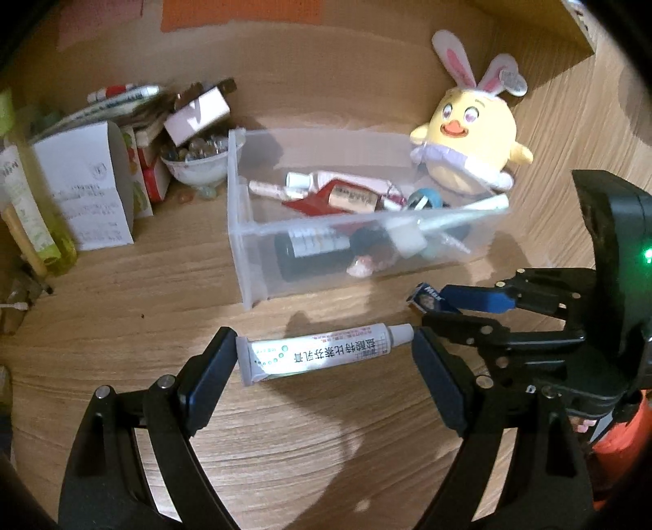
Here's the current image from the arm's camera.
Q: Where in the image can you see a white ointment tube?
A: <321, 358>
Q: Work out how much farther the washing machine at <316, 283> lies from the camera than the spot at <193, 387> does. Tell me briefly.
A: I can't see the washing machine here.
